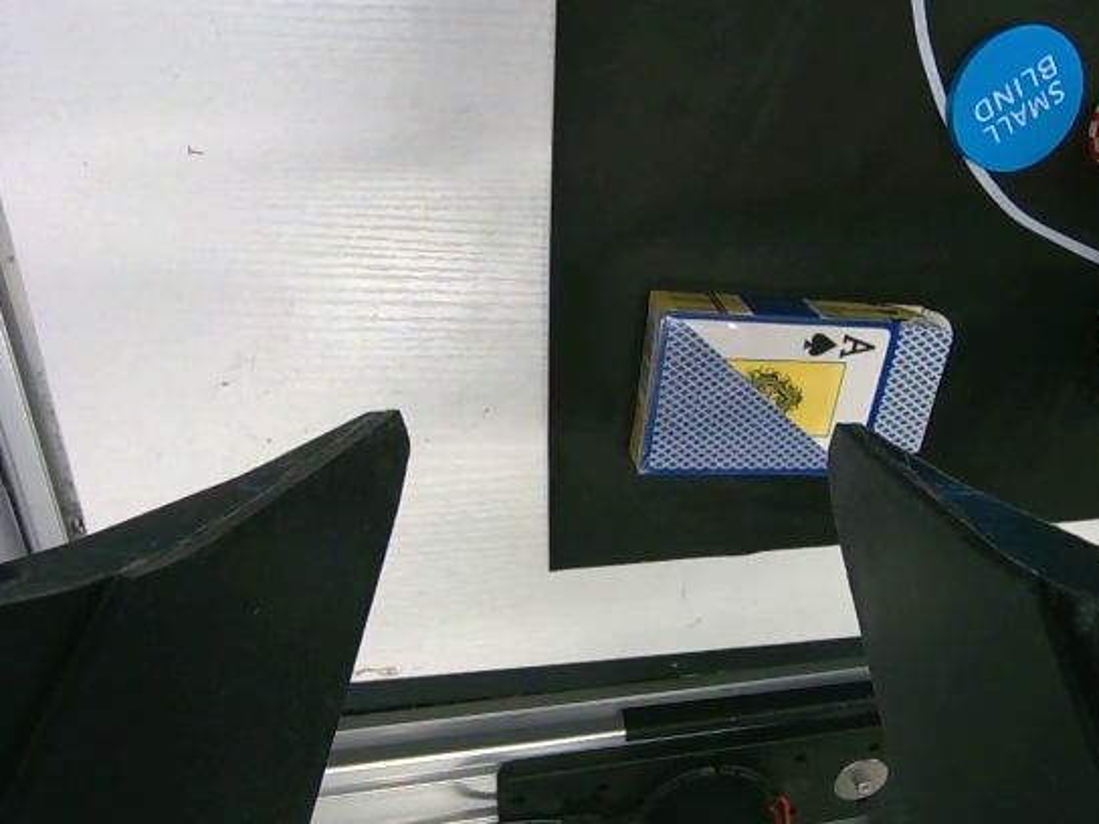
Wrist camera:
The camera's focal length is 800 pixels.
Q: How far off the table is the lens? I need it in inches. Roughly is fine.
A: 10 inches
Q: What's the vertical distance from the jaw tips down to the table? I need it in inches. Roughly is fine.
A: 5 inches
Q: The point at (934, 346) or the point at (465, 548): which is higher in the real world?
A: the point at (934, 346)
